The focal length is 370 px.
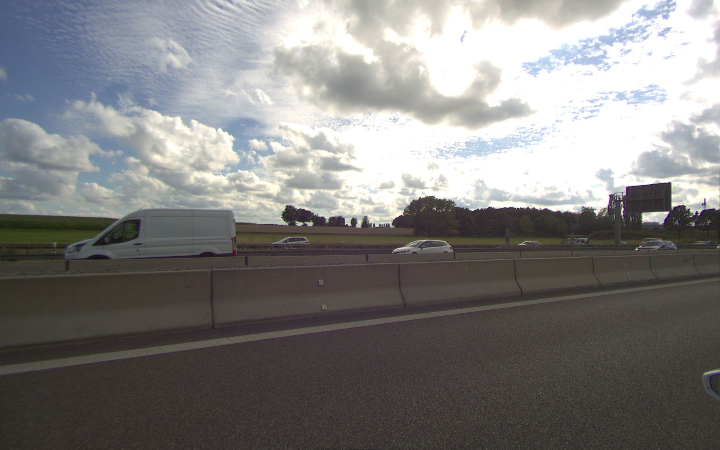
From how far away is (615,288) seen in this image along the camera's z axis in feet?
32.2

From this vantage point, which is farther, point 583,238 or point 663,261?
point 583,238

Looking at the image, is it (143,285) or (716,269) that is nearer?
(143,285)

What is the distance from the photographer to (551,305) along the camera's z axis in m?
7.42

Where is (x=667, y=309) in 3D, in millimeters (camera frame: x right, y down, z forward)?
(6031, 1545, 7303)

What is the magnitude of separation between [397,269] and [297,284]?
210 cm

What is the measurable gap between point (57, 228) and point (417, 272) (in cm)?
9016

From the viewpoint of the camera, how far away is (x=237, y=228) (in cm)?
1423

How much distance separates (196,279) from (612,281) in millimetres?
11605

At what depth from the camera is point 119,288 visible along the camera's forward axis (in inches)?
197

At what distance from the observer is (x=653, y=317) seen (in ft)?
21.6

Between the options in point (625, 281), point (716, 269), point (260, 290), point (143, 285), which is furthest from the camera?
point (716, 269)

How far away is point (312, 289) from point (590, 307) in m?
5.56

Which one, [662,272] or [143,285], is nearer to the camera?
[143,285]

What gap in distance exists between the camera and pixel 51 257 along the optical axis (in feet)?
24.1

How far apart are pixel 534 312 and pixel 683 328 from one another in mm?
2117

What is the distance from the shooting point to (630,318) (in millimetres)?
6388

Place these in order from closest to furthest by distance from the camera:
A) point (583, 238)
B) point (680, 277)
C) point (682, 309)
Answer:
point (682, 309) → point (680, 277) → point (583, 238)

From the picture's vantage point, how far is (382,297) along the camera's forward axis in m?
7.00

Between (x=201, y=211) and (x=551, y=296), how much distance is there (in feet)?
38.5

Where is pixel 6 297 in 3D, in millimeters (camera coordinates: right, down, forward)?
(-4247, 798, 4408)

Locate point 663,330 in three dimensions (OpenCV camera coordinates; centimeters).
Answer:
(463, 152, 568)

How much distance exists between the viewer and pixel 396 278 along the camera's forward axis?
7.37 m
